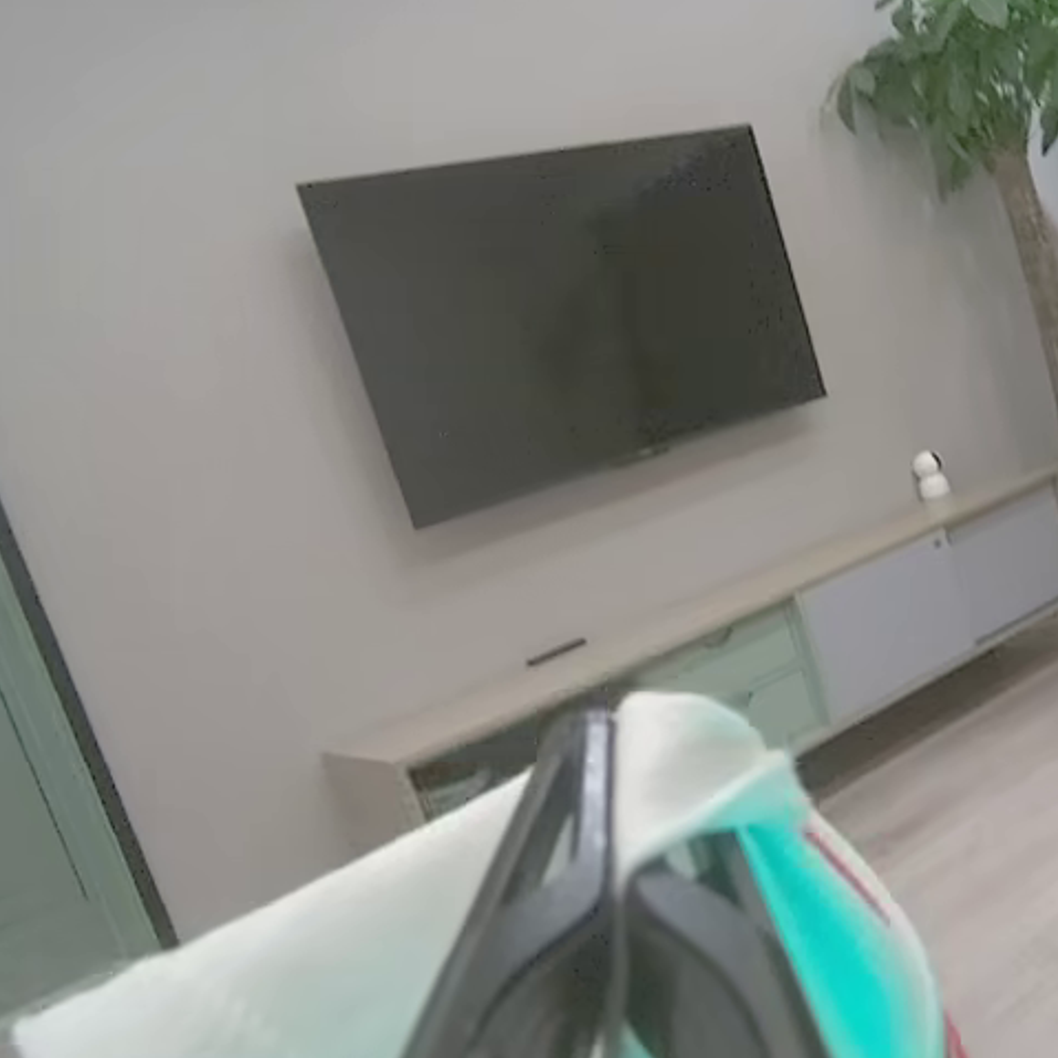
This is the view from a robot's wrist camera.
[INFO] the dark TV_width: 73 cm.
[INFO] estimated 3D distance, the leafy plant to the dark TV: 149 cm.
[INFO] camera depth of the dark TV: 251 cm.
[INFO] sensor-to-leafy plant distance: 286 cm.
